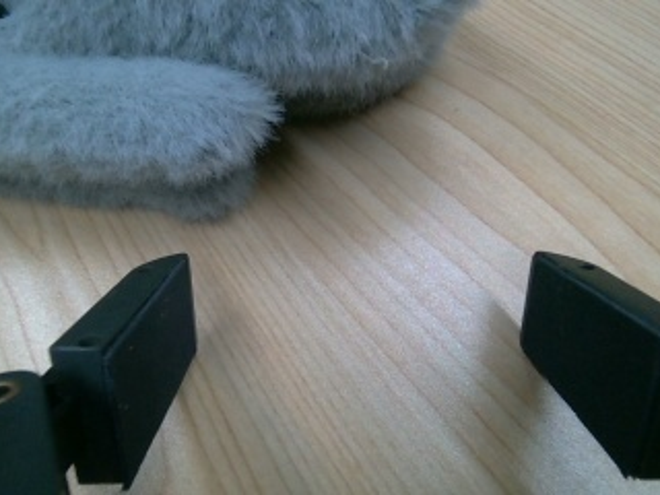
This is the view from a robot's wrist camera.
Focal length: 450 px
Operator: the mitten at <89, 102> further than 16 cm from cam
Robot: No
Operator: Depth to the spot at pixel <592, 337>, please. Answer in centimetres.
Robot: 7.3
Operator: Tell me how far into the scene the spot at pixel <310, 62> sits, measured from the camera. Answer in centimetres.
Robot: 11.2
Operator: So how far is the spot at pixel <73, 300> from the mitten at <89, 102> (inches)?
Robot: 1.9
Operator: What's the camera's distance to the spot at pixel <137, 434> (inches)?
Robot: 2.6
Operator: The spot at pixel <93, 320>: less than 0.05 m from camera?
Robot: No
